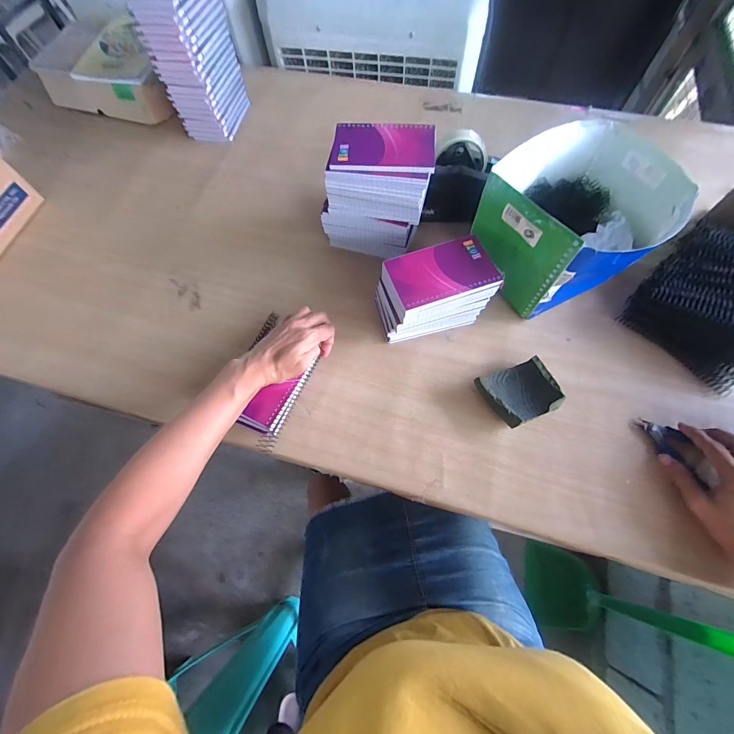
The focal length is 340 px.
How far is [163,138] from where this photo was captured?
73.5 centimetres

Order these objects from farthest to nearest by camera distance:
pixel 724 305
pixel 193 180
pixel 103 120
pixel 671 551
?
pixel 103 120 → pixel 193 180 → pixel 724 305 → pixel 671 551

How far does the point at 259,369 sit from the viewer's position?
1.331ft

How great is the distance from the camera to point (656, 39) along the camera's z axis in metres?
1.72

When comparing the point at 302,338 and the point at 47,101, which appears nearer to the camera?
the point at 302,338

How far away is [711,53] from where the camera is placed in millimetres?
1259

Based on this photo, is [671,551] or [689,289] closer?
[671,551]

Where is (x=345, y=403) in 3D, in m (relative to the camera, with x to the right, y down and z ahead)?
(-0.030, 0.051, 0.459)

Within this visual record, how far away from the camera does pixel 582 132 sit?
49.3cm

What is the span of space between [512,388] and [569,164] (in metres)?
0.37

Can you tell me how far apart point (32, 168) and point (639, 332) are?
1.18 meters

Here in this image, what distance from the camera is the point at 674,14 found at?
63.61 inches

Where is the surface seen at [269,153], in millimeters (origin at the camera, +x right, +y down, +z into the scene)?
(-202, -439, 692)

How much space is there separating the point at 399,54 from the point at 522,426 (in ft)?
2.84

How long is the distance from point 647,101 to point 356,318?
2.20 m

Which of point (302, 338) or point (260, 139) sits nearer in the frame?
point (302, 338)

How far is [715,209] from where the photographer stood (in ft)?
1.78

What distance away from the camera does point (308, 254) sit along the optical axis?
1.942ft

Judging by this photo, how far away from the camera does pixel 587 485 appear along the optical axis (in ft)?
1.33

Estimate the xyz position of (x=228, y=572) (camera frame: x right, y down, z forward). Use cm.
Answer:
(-49.6, 73.5, 120.0)

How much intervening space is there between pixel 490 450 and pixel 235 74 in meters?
0.87

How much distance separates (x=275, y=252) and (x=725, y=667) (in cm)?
117.9

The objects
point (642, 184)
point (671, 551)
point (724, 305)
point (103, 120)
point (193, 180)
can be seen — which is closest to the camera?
point (671, 551)
